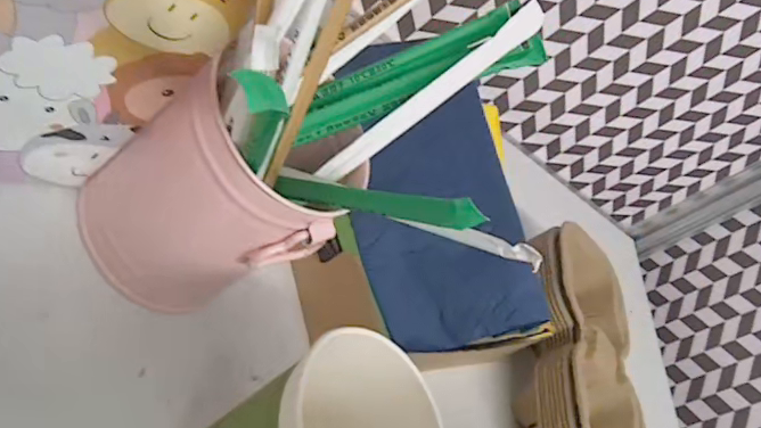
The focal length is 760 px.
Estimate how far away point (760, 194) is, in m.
0.911
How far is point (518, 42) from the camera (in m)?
0.395
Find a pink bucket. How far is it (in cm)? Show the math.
Pixel: (180, 223)
Opposite edges: (134, 137), (243, 275)
Apparent size = sqrt((243 - 134)^2 + (275 - 137)^2) = 176 px
Physical size ≈ 8.0 cm
Depth = focal length * physical size / apparent size = 760 * 8.0 / 176 = 34.5 cm
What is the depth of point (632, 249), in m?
1.003
